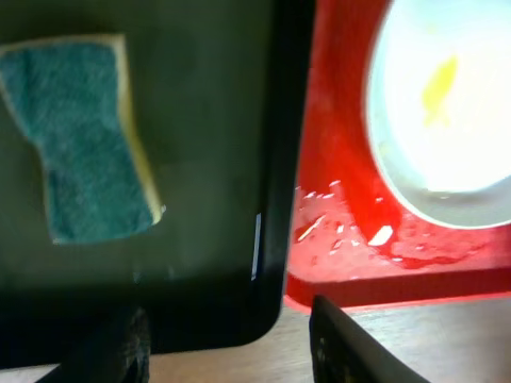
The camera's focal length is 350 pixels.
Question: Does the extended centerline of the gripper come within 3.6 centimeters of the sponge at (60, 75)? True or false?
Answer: false

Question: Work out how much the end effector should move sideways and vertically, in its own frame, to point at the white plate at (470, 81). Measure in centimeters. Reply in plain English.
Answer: The alignment correction needed for the white plate at (470, 81) in the gripper's frame is 14.1 centimeters to the right and 4.2 centimeters up.

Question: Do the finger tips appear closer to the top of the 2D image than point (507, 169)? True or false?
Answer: False.

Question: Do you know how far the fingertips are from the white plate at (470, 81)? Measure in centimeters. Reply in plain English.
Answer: Measured from the fingertips, the white plate at (470, 81) is 20.4 centimeters away.

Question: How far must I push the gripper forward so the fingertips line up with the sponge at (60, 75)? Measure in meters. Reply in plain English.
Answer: Looking down the gripper's axis, the fingertips are behind the sponge at (60, 75) by 0.077 meters.

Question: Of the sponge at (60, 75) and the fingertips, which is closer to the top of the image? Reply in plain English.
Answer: The sponge at (60, 75) is closer to the top edge than the fingertips.

